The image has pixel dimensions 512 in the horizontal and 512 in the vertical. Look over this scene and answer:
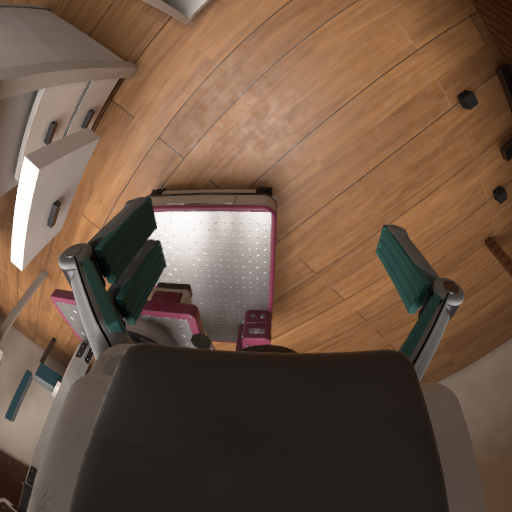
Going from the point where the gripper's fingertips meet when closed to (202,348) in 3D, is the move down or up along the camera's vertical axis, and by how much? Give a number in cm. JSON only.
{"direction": "down", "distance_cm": 2.1}

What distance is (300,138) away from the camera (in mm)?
889

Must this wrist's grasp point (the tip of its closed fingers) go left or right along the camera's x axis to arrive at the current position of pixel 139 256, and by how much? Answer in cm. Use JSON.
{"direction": "left", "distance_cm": 6.7}

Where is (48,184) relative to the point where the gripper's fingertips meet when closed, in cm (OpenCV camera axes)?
(-40.7, -12.7, 23.6)

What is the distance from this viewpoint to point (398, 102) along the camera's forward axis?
750mm

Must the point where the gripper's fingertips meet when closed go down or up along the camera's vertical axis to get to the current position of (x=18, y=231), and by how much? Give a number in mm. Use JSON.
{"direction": "up", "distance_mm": 42}

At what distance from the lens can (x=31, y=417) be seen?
5.864 ft

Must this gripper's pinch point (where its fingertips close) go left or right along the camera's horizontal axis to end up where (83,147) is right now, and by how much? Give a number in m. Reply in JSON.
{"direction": "left", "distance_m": 0.362}

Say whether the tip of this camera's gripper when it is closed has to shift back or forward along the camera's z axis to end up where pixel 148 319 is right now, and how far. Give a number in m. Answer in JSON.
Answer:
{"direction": "forward", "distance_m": 0.291}

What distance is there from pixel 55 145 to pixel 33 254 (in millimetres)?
317

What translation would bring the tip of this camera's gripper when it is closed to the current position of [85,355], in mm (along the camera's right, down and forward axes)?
(-412, 247, 352)

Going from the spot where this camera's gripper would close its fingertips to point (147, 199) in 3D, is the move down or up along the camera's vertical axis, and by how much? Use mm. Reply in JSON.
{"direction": "up", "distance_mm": 17}

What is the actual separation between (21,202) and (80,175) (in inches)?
7.41

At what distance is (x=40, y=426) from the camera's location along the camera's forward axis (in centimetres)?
180.9

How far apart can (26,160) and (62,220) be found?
332 millimetres

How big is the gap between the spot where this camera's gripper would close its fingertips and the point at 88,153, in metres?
0.547

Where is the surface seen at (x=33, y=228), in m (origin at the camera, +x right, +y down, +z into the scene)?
(-0.487, -0.060, 0.411)

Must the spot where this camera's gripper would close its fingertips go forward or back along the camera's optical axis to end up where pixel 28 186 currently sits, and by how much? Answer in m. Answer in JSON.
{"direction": "forward", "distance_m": 0.187}

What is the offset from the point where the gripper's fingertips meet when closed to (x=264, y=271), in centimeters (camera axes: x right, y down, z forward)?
(2.6, 7.1, 85.2)

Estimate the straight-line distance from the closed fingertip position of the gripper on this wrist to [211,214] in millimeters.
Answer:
741
